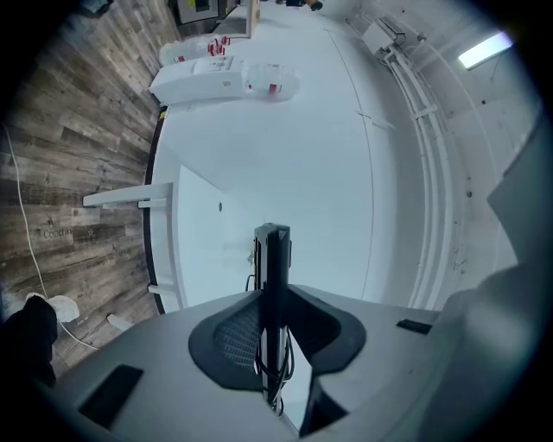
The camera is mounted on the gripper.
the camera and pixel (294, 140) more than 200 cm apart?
no
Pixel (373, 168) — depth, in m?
1.237 m from the camera.
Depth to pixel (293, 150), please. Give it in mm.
1084 mm, roughly.
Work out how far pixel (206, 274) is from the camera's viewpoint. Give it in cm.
That's 63.4 cm.
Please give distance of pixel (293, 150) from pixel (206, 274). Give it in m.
Just about 1.165 m.
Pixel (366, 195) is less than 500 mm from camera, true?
no
